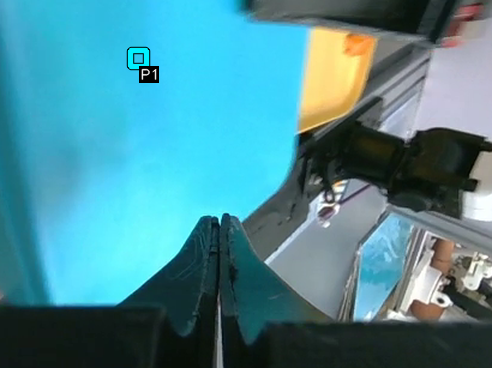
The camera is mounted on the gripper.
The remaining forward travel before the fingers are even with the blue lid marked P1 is 5 centimeters.
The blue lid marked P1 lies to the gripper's left.
